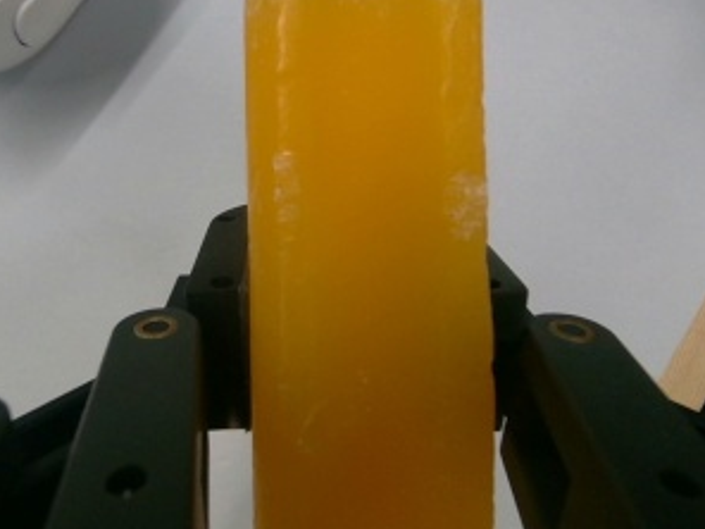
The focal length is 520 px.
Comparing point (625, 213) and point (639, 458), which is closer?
point (639, 458)

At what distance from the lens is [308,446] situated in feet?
0.239

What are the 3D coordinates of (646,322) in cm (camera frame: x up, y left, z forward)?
(-2.3, -11.6, 21.8)

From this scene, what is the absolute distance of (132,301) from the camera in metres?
0.187

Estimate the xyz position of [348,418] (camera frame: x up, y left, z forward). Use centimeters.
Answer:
(-2.2, 0.1, 7.4)

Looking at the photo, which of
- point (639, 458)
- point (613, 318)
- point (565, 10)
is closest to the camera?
point (639, 458)

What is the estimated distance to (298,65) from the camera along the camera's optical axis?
2.85 inches

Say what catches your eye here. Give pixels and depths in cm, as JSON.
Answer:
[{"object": "orange block", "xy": [367, 263], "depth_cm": 7.4}]

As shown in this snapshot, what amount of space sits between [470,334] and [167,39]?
0.624 ft

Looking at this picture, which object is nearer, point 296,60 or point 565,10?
point 296,60

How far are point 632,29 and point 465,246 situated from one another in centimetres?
22.2

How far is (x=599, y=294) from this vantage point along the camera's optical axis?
0.217m

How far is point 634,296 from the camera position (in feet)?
0.718

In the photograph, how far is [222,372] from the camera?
83mm

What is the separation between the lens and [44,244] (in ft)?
0.607

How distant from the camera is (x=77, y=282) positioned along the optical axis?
185mm

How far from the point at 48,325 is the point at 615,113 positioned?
24.6 cm

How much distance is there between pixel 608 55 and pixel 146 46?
0.199 metres
